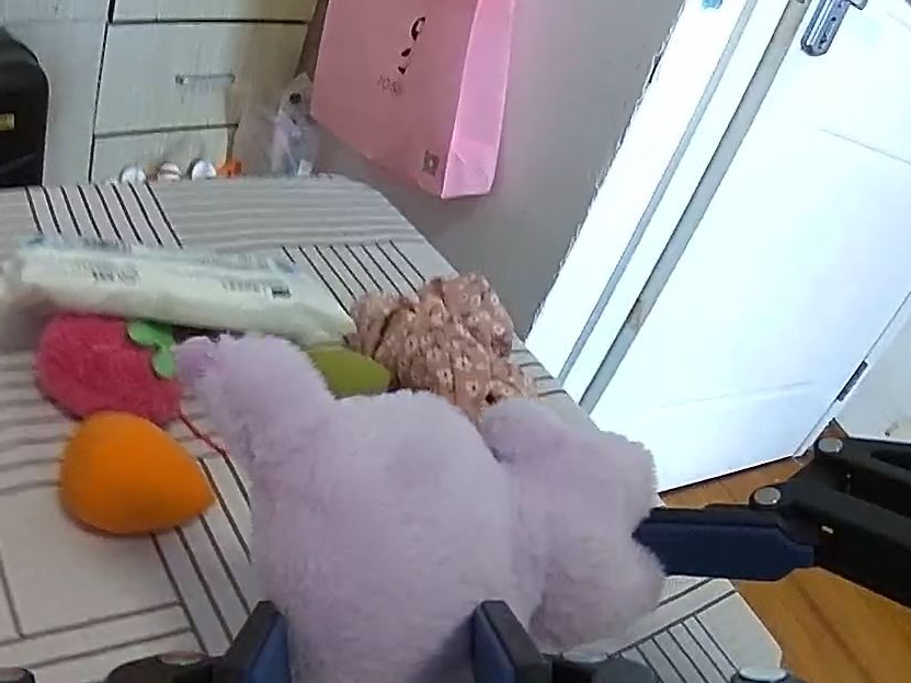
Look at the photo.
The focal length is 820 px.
**Question:** In image pixel coordinates, with x growing rightward, does the orange sponge egg at x=129, y=475 have a larger x value than the purple plush at x=398, y=514?
**Answer:** no

**Question:** To reach the white packet at x=136, y=282 from the image centre, should the gripper move towards or away from the image's left edge?
**Answer:** towards

**Question:** Turning the image 90 degrees counterclockwise, in which half would the orange sponge egg at x=129, y=475 land, bottom or top?
**Answer:** bottom

**Question:** When the purple plush at x=398, y=514 is spotted before the white packet at x=136, y=282 during a straight side-to-side glance across the photo, toward which side, right or left, is the glance moving?
**Answer:** left

**Question:** Towing the purple plush at x=398, y=514 and the white packet at x=136, y=282 away from the lens together, is the white packet at x=136, y=282 the trailing one?
**Answer:** no

